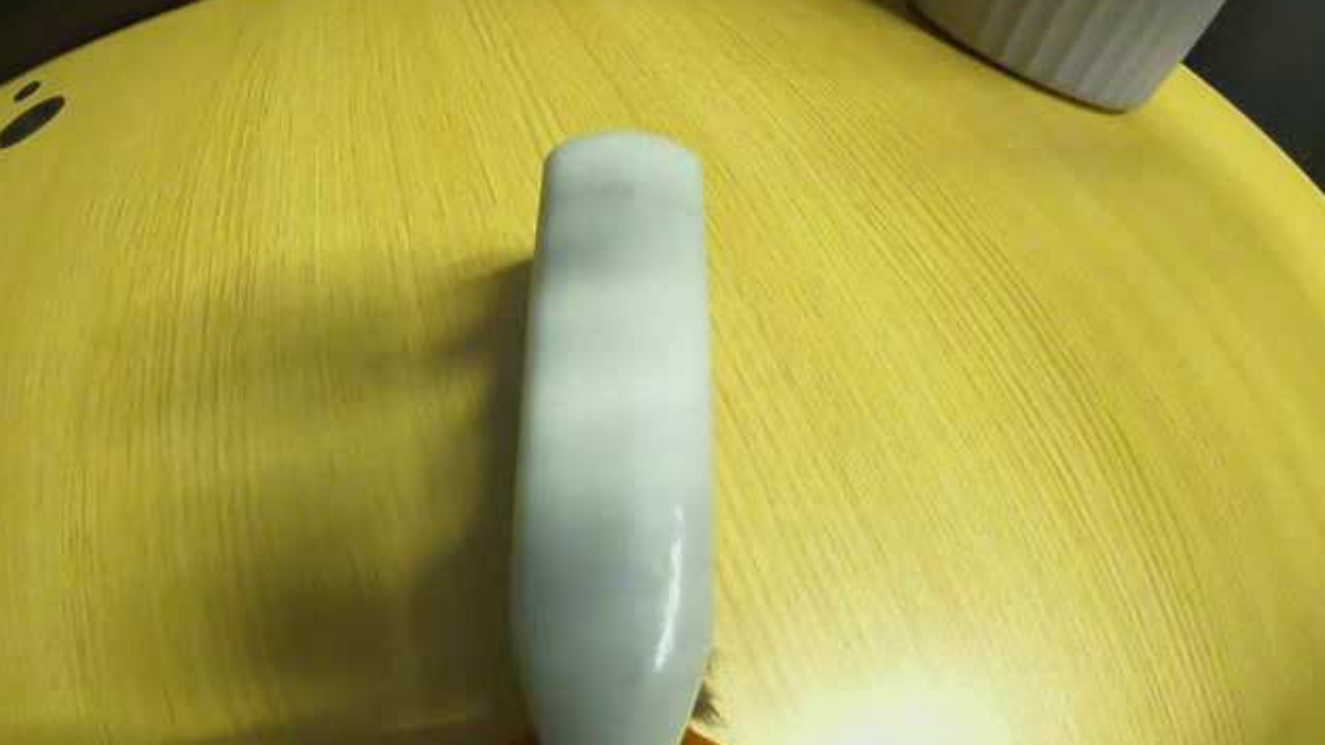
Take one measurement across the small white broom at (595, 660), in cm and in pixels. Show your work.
Real span ≈ 3.2 cm
Edges: (517, 658), (706, 664)
Apparent span = √((706 − 517)² + (664 − 658)²) = 189 px
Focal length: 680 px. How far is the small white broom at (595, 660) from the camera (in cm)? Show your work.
Depth = focal length × real span / apparent span = 680 × 3.2 / 189 = 11.5 cm
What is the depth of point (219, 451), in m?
0.166
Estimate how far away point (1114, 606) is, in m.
0.146
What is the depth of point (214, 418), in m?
0.170
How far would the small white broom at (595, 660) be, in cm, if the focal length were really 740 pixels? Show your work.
Depth = focal length × real span / apparent span = 740 × 3.2 / 189 = 12.5 cm
